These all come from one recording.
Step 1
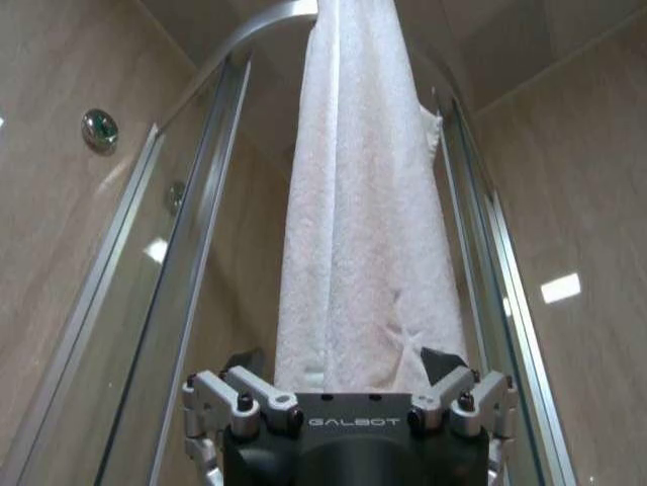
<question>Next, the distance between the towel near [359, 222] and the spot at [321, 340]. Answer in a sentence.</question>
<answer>distance from the towel near [359, 222] to the spot at [321, 340] is roughly 4.3 inches</answer>
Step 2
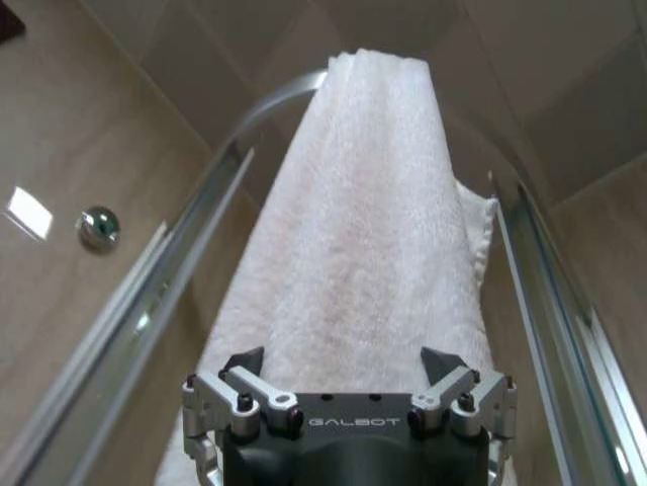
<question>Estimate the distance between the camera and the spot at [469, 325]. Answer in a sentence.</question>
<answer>In this image, the depth of the spot at [469, 325] is roughly 8.5 inches.</answer>
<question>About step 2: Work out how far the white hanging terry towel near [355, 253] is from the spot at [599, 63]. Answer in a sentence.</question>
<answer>The Euclidean distance from the white hanging terry towel near [355, 253] to the spot at [599, 63] measures 39.8 inches.</answer>
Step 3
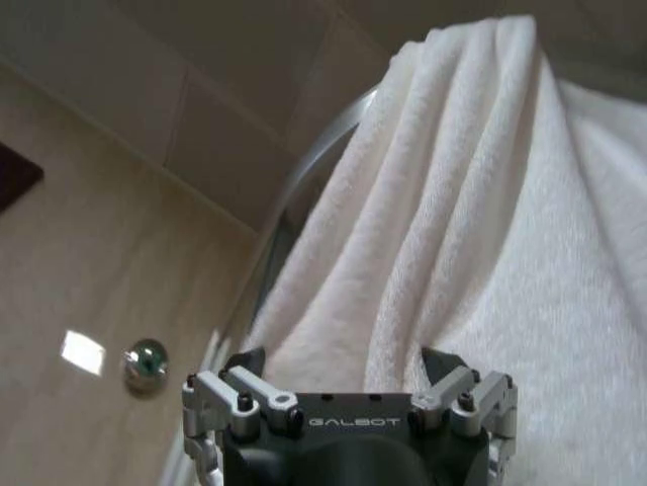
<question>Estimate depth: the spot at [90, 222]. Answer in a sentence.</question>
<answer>From where the picture was taken, the spot at [90, 222] is about 32.3 inches away.</answer>
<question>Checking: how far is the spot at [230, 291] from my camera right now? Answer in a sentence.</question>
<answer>Seen from the camera, the spot at [230, 291] lies at a depth of 37.1 inches.</answer>
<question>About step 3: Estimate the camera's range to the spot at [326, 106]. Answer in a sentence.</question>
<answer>The spot at [326, 106] is at a depth of 34.4 inches.</answer>
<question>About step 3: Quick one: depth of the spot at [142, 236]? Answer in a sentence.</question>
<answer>The camera sees the spot at [142, 236] at a depth of 34.6 inches.</answer>
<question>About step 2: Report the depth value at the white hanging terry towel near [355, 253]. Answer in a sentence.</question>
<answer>From where the picture was taken, the white hanging terry towel near [355, 253] is about 9.9 inches away.</answer>
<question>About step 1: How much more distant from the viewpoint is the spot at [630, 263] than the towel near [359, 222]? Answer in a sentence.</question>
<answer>Relative to the towel near [359, 222], the spot at [630, 263] is further back by 19.4 inches.</answer>
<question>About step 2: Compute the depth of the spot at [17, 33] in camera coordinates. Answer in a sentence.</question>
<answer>As far as I can tell, the spot at [17, 33] is 34.4 inches from the camera.</answer>
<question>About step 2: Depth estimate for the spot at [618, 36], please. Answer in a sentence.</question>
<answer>The distance from the camera to the spot at [618, 36] is 33.0 inches.</answer>
